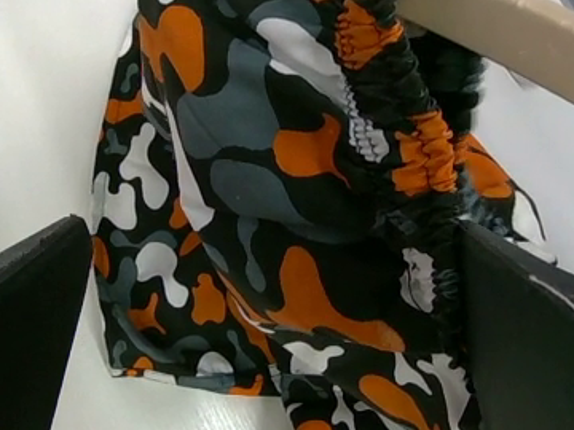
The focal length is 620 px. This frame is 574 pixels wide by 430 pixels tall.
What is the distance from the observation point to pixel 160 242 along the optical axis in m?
0.40

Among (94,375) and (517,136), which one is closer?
(94,375)

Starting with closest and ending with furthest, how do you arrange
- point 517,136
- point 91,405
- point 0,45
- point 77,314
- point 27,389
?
point 27,389 → point 77,314 → point 91,405 → point 0,45 → point 517,136

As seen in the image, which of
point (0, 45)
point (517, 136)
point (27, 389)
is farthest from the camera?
point (517, 136)

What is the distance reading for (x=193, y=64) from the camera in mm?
181

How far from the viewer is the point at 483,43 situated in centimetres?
13.4

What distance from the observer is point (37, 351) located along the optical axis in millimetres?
117

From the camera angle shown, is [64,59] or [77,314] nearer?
[77,314]

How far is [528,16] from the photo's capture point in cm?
12.6

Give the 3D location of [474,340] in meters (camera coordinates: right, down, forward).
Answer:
(0.039, 0.026, 0.134)

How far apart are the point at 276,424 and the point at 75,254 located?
306mm

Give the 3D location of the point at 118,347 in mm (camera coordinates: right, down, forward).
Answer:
(-103, 81, 386)

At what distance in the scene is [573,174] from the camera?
535 mm

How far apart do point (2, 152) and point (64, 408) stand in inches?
6.73

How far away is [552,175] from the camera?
0.53 meters

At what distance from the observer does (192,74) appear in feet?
0.60

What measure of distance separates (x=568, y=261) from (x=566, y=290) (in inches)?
17.60

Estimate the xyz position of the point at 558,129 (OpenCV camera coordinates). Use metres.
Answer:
(0.239, -0.075, 0.544)

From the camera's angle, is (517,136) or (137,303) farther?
(517,136)

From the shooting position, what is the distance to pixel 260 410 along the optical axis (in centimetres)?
41.3

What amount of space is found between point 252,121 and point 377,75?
4.8 centimetres

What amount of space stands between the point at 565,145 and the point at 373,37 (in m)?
0.46

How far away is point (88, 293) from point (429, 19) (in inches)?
12.63
